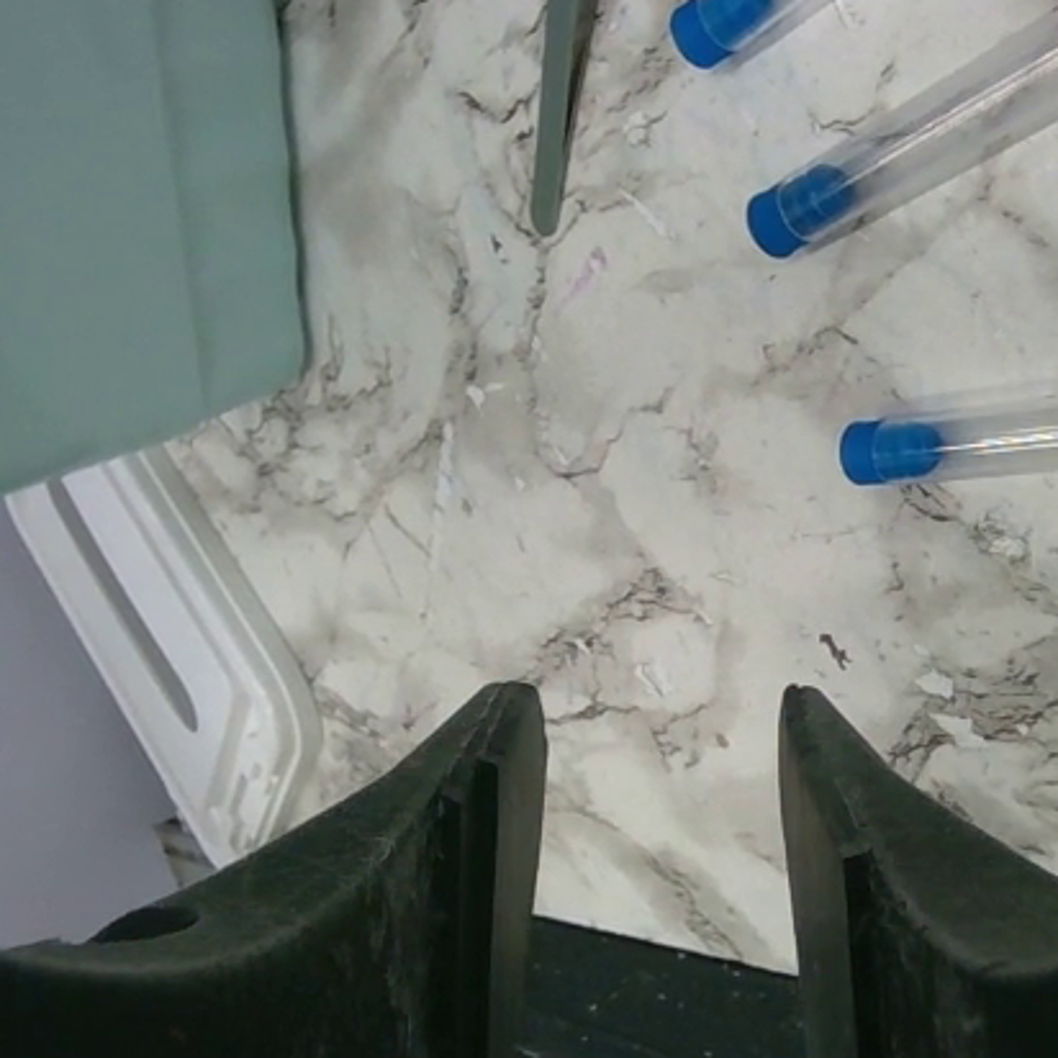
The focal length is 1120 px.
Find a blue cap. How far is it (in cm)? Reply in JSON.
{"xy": [892, 448], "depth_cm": 20.9}
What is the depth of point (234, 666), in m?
0.484
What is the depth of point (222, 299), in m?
0.332
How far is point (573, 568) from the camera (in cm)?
31.0
